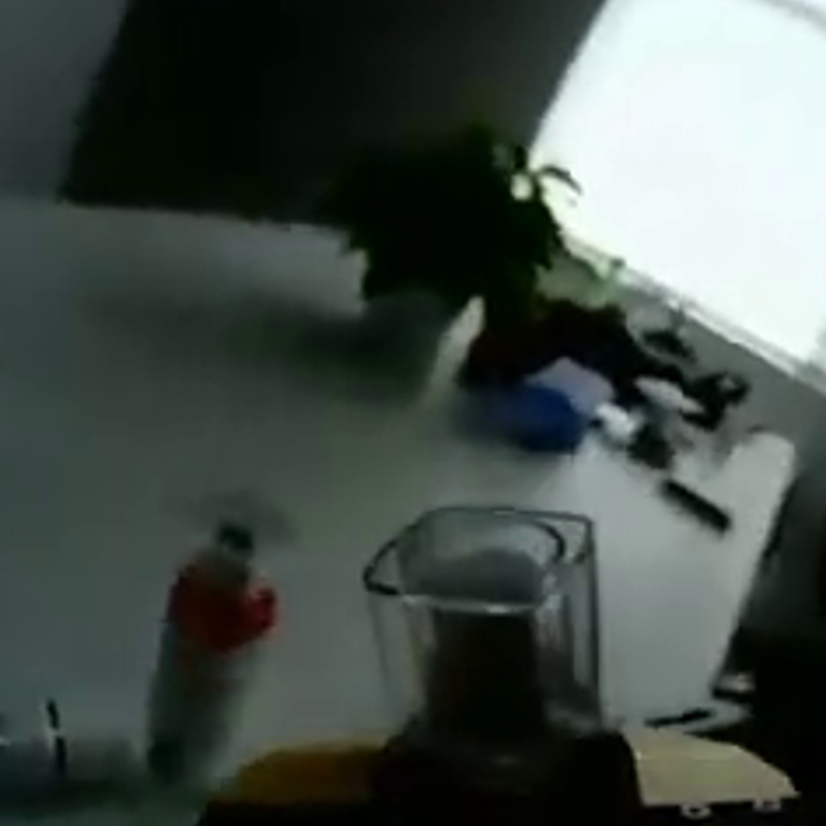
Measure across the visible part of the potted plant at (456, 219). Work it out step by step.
True size: about 27.6 cm
Edges: (429, 144), (494, 325)
Size in pixels = sqrt((494 - 429)^2 + (325 - 144)^2) = 192 px
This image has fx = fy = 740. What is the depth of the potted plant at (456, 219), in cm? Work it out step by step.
Depth = focal length * true size / size in pixels = 740 * 27.6 / 192 = 106.4 cm
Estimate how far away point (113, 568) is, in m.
0.450
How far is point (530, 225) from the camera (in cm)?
102.1
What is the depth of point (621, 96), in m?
2.272
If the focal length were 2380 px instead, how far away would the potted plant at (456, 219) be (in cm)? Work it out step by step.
Depth = focal length * true size / size in pixels = 2380 * 27.6 / 192 = 342.1 cm
